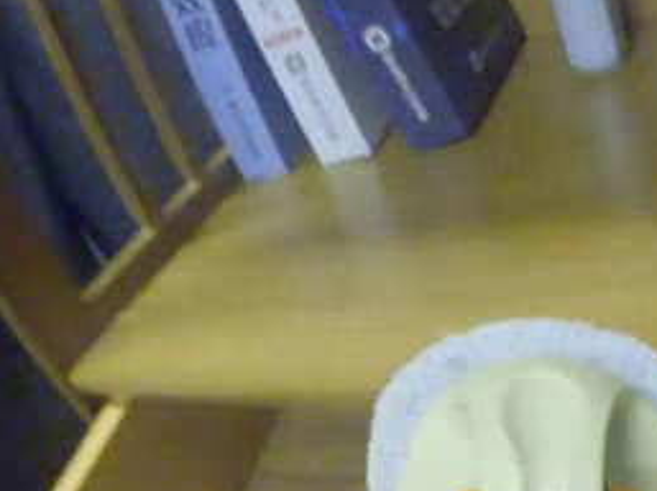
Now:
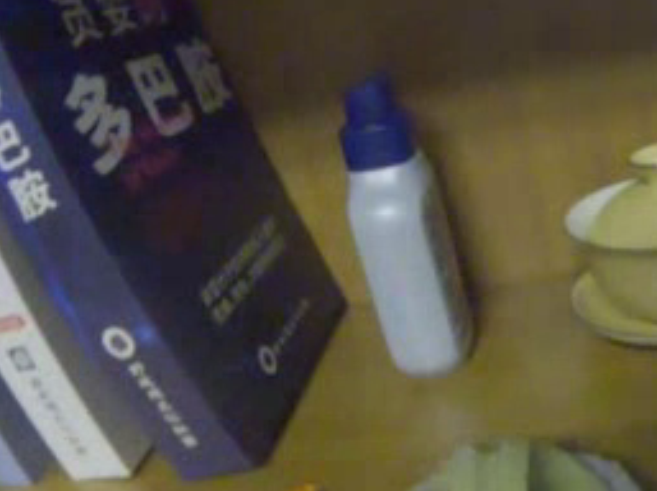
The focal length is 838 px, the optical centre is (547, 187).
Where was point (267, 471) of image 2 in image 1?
[474, 142]
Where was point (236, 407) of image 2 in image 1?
[457, 90]
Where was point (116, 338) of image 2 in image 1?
[375, 36]
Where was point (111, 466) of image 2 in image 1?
[355, 147]
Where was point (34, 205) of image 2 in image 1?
out of view
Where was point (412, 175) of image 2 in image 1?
out of view
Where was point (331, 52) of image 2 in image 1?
out of view
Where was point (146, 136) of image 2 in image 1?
out of view
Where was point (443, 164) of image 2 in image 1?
out of view
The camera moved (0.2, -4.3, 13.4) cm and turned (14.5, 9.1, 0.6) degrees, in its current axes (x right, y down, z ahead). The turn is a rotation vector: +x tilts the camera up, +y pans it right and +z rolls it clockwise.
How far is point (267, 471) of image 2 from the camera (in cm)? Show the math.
Match in image 1: (474, 142)
Lens distortion: too large to triangulate
Depth: about 28.9 cm
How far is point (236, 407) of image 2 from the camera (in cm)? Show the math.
Match in image 1: (457, 90)
Lens distortion: too large to triangulate
Depth: about 29.0 cm
